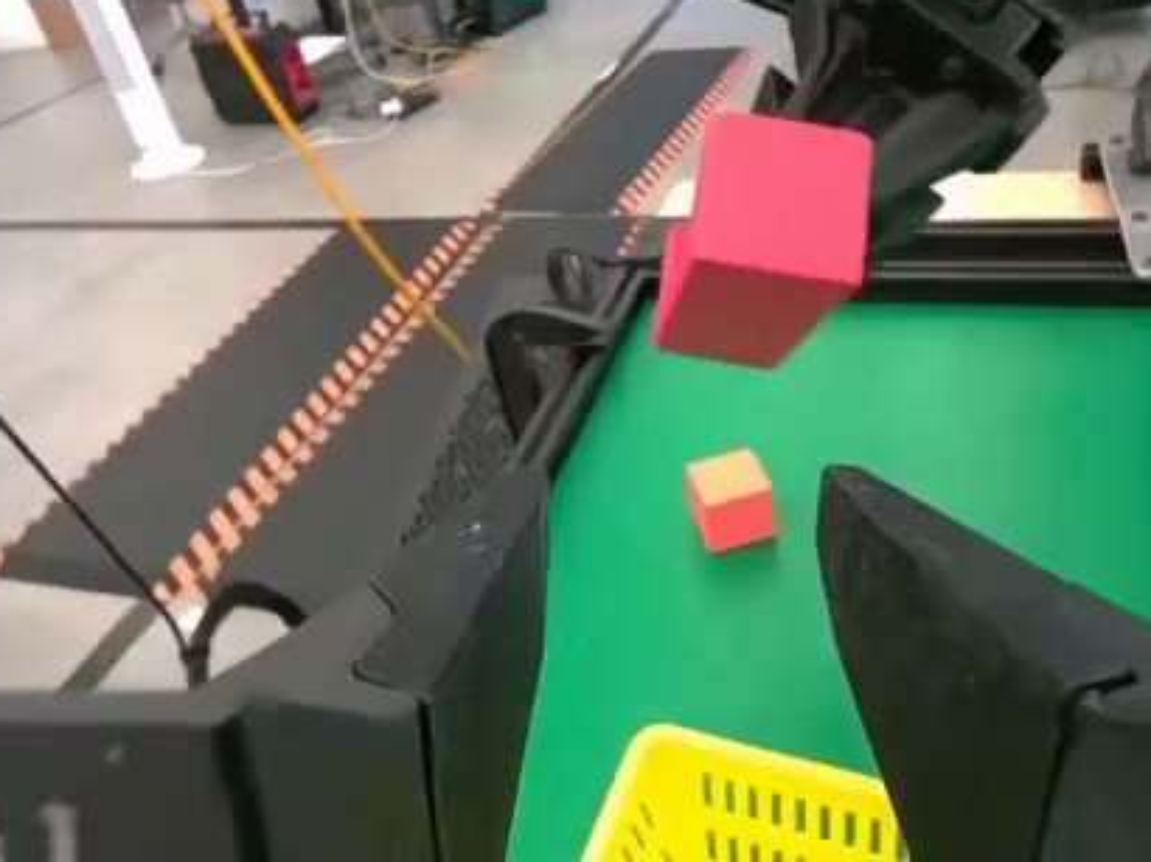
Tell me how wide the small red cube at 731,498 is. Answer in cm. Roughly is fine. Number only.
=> 4
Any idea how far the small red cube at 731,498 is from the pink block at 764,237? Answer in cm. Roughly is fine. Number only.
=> 25
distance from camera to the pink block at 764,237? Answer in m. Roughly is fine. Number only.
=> 0.16
